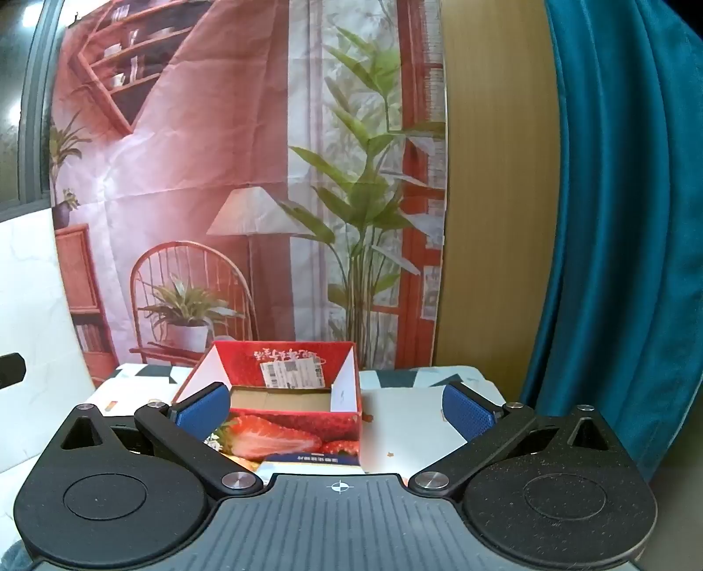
distance camera the spot at [103, 96]
[inches] Roughly is fine.
=> 26 inches
For this image, determine the depth of the spot at [150, 251]. [inches] Roughly is fine.
=> 33 inches
The spot at [116, 246] or the spot at [320, 55], which one's closer?
=> the spot at [320, 55]
Estimate the distance that separates the spot at [116, 246] and the spot at [535, 92]. [inches] Roughly is fine.
=> 51 inches
What's the camera's distance to the spot at [535, 92] in inches? Roughly is fine.
=> 24 inches
